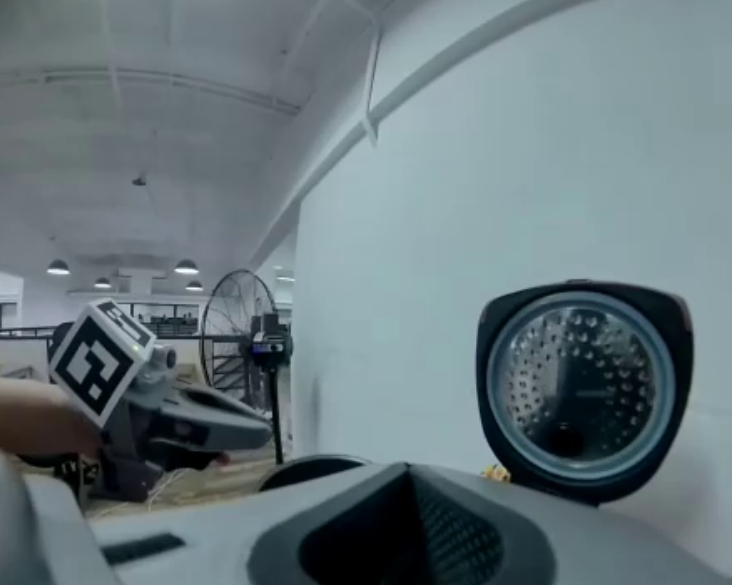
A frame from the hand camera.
Relative to the camera, the surface at (569, 213) sits at a depth of 40 cm.
The surface at (574, 355) appears at a camera distance of 22 cm.
The range from the camera to the lid at (580, 385) is 21 cm.
As for the surface at (562, 385) and the surface at (316, 169), the farther away is the surface at (316, 169).
From where the picture was taken, the surface at (513, 403) is about 28 cm away.
The depth of the surface at (552, 218) is 43 cm.
The camera sees the surface at (396, 284) at a depth of 84 cm.
Going straight from the surface at (513, 403) to the lid at (580, 385) covers 10 cm.
